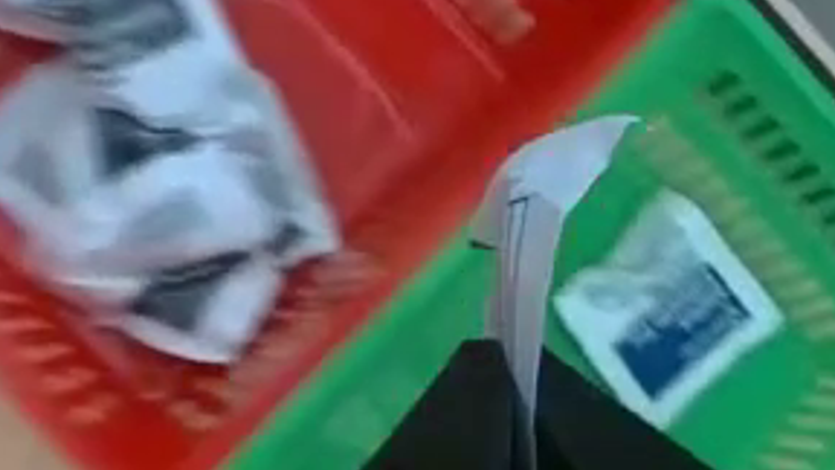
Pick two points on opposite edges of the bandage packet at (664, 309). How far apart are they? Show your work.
Physical span: about 4.3 cm
Opposite edges: (614, 250), (721, 376)
Span in the image = sqrt((721 - 614)^2 + (376 - 250)^2) = 165 px
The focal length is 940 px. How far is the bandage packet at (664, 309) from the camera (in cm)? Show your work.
Distance from the camera = focal length * physical span / span in the image = 940 * 4.3 / 165 = 24.5 cm
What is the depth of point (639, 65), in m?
0.20
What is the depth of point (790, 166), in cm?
22.0
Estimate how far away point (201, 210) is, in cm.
19.6
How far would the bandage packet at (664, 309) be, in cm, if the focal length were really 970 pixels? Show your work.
Distance from the camera = focal length * physical span / span in the image = 970 * 4.3 / 165 = 25.3 cm
